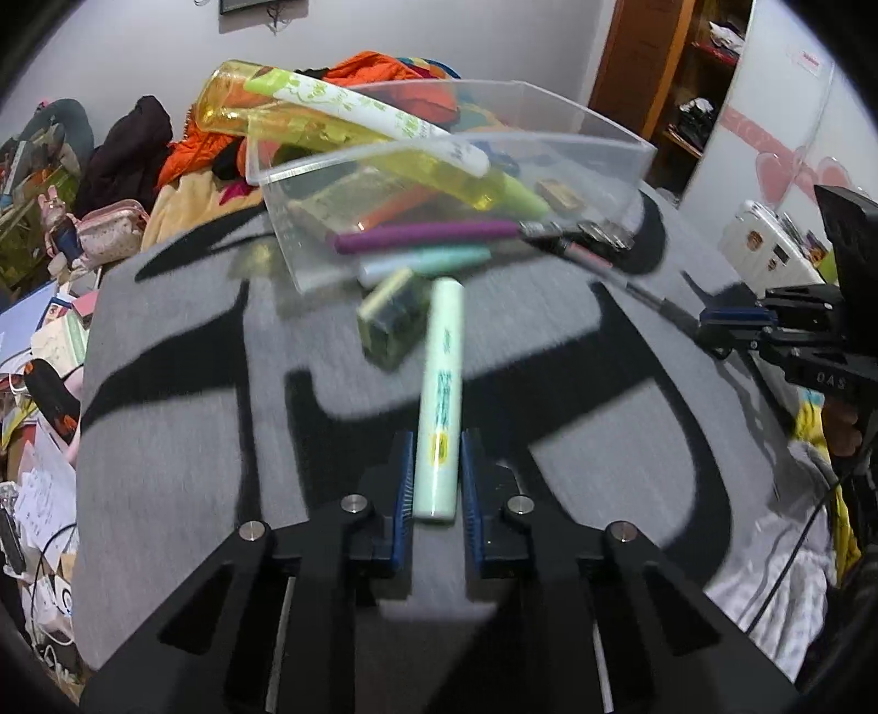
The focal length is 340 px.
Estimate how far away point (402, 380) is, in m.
0.143
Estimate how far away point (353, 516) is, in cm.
7.4
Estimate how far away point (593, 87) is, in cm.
162.7
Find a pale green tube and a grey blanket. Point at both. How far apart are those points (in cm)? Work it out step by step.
Pale green tube: pixel (443, 383), depth ~ 12.4 cm
Grey blanket: pixel (233, 397), depth ~ 12.8 cm
Difference across the image ~ 9.3 cm
Depth difference = 12.8 - 12.4 = 0.4 cm
Distance = sqrt(difference across the image**2 + depth difference**2) = sqrt(9.3**2 + 0.4**2) = 9.3 cm
